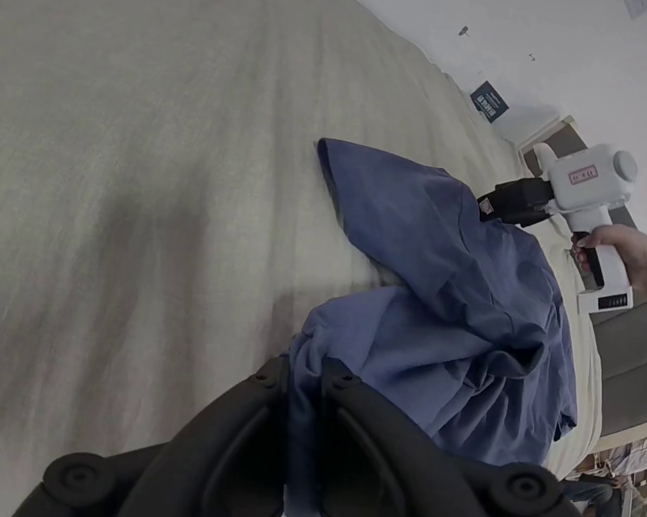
Can you tell me which is farther away, the point at <307, 426> or the point at <505, 232>? Answer: That would be the point at <505, 232>.
Can you tell me which is farther away, the point at <348, 217> or the point at <133, 176>? Answer: That would be the point at <348, 217>.
Can you tell me which is farther away, the point at <127, 132> or the point at <412, 434>? Answer: That would be the point at <127, 132>.
